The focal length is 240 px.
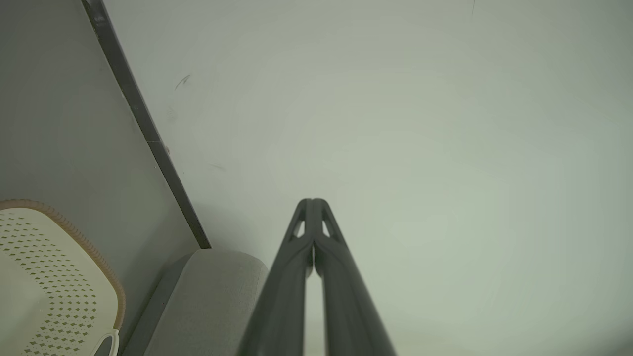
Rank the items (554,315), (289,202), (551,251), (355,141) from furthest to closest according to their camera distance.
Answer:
(554,315)
(551,251)
(289,202)
(355,141)

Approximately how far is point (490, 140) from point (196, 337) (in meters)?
1.02

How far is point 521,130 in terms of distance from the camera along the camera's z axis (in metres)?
0.73

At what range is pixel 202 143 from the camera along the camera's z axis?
0.76 metres

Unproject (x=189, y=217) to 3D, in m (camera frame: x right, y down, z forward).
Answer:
(-0.501, 0.112, 0.921)

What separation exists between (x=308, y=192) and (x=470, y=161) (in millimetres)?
557

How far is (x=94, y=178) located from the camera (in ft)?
1.93

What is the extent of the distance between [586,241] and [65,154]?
6.064ft

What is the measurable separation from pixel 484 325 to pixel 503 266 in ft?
1.62

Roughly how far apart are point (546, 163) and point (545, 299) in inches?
35.10

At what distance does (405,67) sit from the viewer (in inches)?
25.25

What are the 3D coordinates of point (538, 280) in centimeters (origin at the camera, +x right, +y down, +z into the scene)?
(108.7, 45.6, 113.5)

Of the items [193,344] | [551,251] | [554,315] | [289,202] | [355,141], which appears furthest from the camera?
[554,315]

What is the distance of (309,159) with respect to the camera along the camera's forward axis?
2.608 ft

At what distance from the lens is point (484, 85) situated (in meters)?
0.67

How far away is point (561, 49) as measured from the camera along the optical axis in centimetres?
61.0

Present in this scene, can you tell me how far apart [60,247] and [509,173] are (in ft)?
3.85

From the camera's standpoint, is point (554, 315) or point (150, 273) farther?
point (554, 315)

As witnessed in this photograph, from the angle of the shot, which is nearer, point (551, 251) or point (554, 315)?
point (551, 251)

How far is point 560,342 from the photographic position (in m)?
1.26

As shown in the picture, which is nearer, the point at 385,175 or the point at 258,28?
the point at 258,28

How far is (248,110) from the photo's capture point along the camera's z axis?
70.8cm

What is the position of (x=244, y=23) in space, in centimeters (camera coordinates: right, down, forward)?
(-18.6, -41.5, 59.2)
